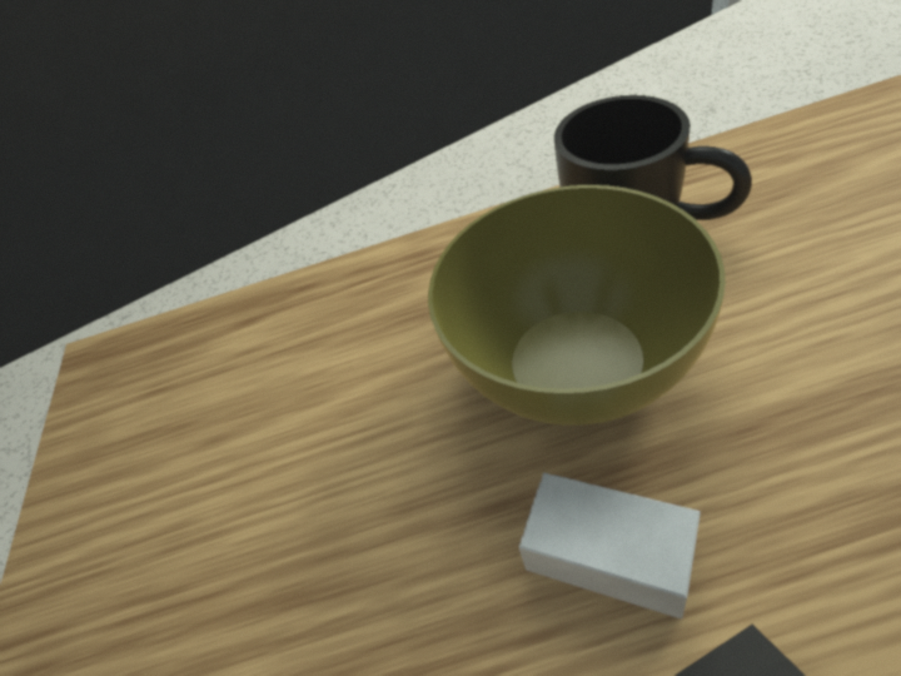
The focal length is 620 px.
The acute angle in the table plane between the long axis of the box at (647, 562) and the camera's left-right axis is 22°.
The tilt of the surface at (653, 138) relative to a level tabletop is 88°.
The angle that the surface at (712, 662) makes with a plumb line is 67°.
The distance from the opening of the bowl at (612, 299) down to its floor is 6.4 centimeters.
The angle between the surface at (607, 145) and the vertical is 3°.
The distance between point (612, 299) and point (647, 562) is 15.7 centimeters.
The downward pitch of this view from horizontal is 48°.
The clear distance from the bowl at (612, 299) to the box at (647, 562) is 2.2 centimeters.
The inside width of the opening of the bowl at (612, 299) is 13.1 centimeters.
